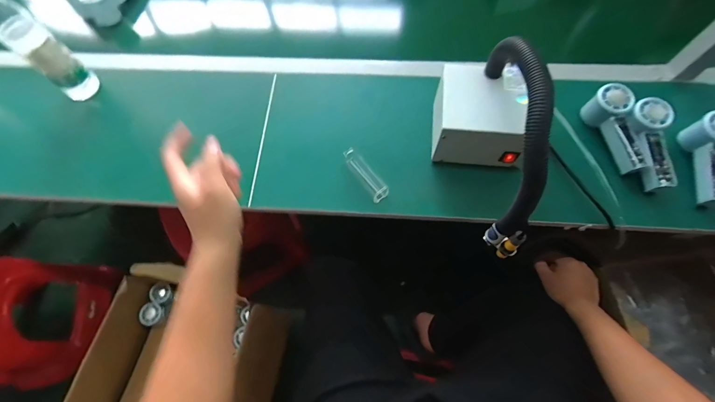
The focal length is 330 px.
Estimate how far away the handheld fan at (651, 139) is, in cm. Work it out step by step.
Endpoints: (646, 97), (668, 188)
Actual size ≈ 15.1 cm
Apparent size = sqrt((668 - 646)^2 + (188 - 97)^2) = 94 px
Distance = focal length * actual size / apparent size = 330 * 15.1 / 94 = 53.0 cm
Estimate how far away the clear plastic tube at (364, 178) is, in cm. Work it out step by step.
Endpoints: (349, 148), (384, 198)
Actual size ≈ 10.5 cm
Apparent size = sqrt((384 - 349)^2 + (198 - 148)^2) = 61 px
Distance = focal length * actual size / apparent size = 330 * 10.5 / 61 = 56.8 cm
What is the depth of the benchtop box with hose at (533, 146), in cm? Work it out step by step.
Endpoints: (514, 35), (513, 255)
Actual size ≈ 31.6 cm
Apparent size = sqrt((514 - 513)^2 + (255 - 35)^2) = 220 px
Distance = focal length * actual size / apparent size = 330 * 31.6 / 220 = 47.4 cm
